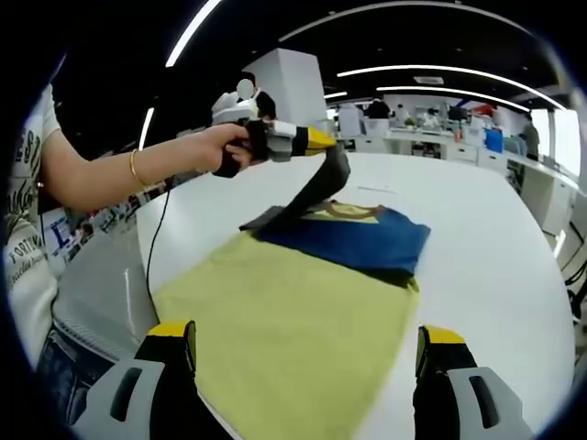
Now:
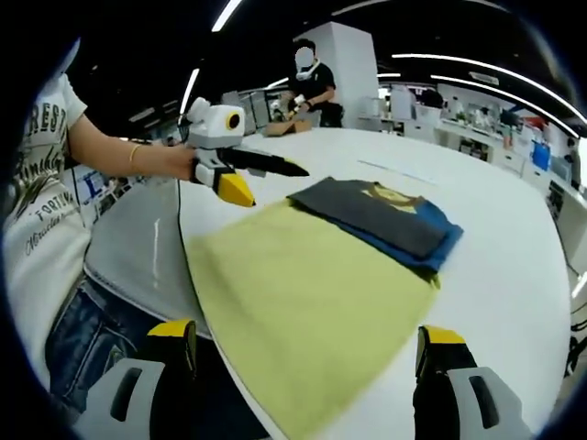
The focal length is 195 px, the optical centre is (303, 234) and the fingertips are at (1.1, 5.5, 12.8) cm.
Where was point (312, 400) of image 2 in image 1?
[312, 430]
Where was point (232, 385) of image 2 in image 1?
[226, 432]
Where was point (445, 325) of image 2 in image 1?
[442, 325]
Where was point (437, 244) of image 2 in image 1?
[406, 248]
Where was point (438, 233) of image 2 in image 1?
[405, 237]
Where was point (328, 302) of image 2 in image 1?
[305, 330]
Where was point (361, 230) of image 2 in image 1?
[325, 251]
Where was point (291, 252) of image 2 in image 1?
[256, 286]
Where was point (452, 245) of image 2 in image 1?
[422, 245]
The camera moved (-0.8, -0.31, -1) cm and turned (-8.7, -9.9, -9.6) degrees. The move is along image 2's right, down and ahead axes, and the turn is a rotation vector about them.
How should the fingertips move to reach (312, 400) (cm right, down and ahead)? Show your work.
Same point in image 1: (312, 430)
Lens distortion: too large to triangulate
Depth ≈ 13.2 cm
Right of the camera ≈ 0.9 cm
Down from the camera ≈ 15.3 cm
Offset = (right, down, depth) - fingertips = (0.9, 15.3, 13.2) - (1.1, 5.5, 12.8) = (-0.2, 9.8, 0.4) cm
Between the fingers? no
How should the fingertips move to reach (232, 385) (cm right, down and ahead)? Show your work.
Same point in image 1: (226, 432)
Lens distortion: too large to triangulate
Depth ≈ 16.3 cm
Right of the camera ≈ -8.1 cm
Down from the camera ≈ 17.3 cm
Offset = (right, down, depth) - fingertips = (-8.1, 17.3, 16.3) - (1.1, 5.5, 12.8) = (-9.2, 11.8, 3.5) cm
Between the fingers? no
